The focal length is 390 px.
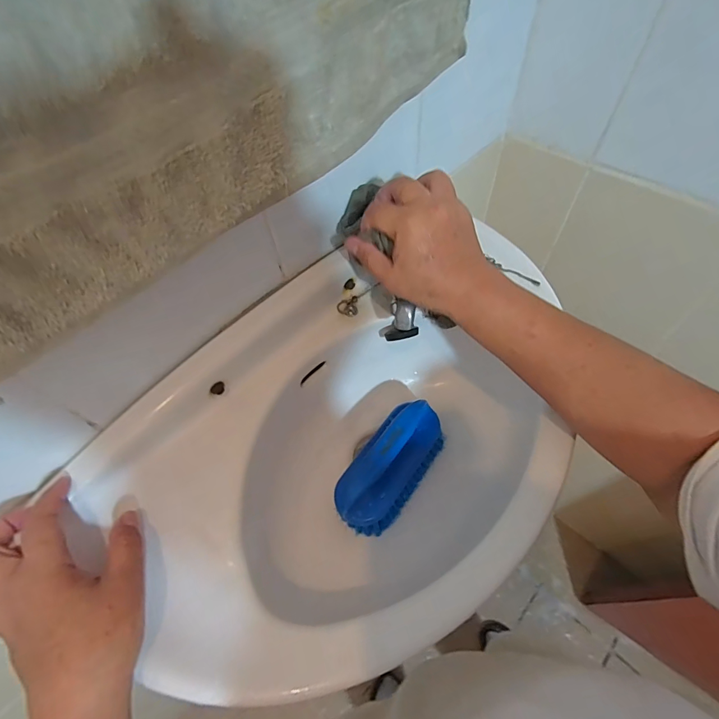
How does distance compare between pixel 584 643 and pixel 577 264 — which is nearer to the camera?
pixel 577 264

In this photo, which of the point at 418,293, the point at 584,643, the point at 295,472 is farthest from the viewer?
the point at 584,643

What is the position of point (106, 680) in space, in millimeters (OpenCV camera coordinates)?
(-142, 181, 221)

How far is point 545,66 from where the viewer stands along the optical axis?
463mm

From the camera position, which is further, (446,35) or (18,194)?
(446,35)

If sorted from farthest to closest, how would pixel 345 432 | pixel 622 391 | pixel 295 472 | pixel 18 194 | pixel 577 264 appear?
pixel 577 264, pixel 345 432, pixel 295 472, pixel 622 391, pixel 18 194

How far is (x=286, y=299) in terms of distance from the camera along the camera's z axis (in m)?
0.380

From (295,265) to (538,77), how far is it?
38.6 cm

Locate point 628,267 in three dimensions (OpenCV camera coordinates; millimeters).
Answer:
(394, -135, 574)

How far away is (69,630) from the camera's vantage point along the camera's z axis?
0.731ft

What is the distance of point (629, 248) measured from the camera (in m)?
0.555

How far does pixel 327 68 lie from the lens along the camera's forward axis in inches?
9.18

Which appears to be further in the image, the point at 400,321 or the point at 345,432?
the point at 345,432

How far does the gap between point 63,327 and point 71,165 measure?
0.274ft

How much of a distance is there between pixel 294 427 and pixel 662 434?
1.045 feet

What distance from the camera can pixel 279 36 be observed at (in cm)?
20.6

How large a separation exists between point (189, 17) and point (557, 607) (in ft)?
4.648

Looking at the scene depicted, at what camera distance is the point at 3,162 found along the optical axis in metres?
0.156

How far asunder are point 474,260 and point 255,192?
181 millimetres

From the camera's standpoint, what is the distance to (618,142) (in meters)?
0.476

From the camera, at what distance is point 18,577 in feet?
0.784

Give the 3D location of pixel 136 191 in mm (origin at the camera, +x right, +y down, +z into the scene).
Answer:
(-110, -83, 194)

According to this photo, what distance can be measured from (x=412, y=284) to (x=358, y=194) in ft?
0.390
